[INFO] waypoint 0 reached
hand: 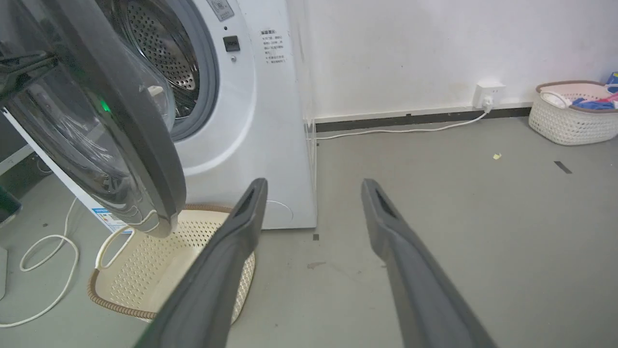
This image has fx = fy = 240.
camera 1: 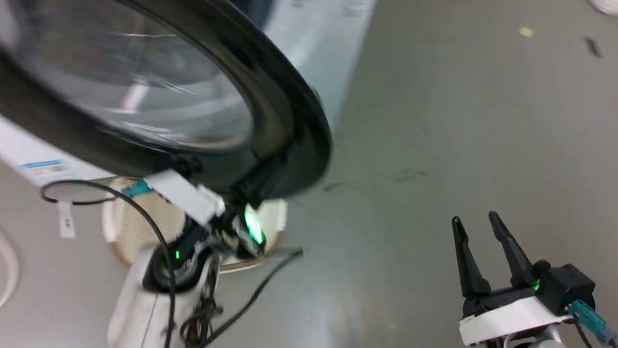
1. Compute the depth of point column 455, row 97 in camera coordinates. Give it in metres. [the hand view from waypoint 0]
0.943 m
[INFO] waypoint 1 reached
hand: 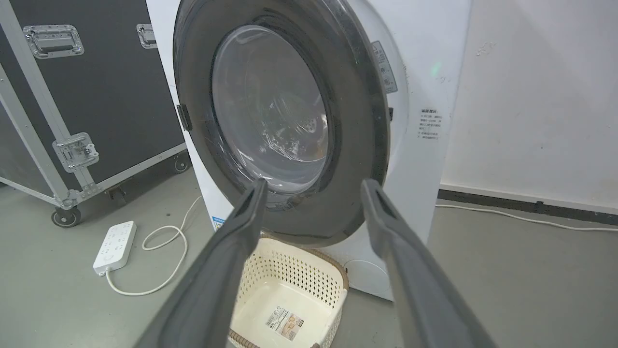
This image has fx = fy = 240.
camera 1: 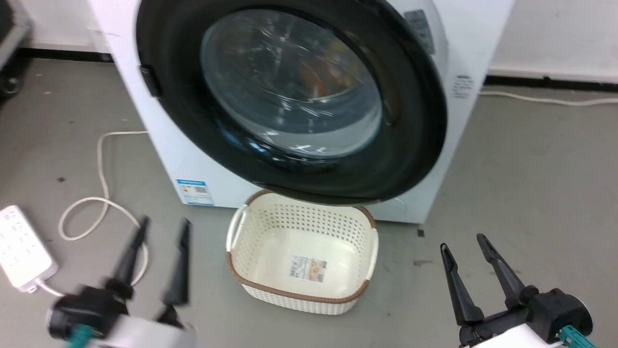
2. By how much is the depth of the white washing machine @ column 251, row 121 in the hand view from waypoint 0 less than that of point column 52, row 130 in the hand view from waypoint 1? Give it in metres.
0.357 m
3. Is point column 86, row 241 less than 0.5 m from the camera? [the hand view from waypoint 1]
no
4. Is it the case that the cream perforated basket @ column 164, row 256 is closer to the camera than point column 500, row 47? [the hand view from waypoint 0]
yes
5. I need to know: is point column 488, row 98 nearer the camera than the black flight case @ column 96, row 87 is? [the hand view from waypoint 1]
yes
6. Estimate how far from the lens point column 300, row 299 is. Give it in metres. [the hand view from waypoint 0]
0.528 m
